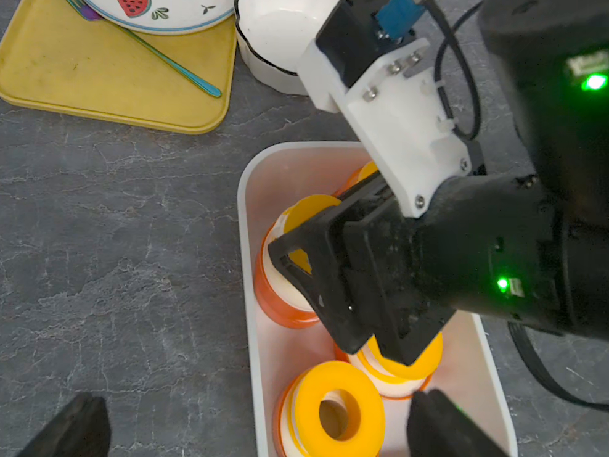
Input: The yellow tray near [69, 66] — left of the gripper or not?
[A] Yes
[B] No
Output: A
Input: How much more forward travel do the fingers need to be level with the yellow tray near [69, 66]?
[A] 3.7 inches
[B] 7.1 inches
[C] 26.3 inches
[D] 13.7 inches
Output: D
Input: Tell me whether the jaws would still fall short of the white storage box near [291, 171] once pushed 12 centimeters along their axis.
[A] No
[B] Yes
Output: B
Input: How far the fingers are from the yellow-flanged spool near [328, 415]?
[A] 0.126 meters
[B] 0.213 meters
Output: B
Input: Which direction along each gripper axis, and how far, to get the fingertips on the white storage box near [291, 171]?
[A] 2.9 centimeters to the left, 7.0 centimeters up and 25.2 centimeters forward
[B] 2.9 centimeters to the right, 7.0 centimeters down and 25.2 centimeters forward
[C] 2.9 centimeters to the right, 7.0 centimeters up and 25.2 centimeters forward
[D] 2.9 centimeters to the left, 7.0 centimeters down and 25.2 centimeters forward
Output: B
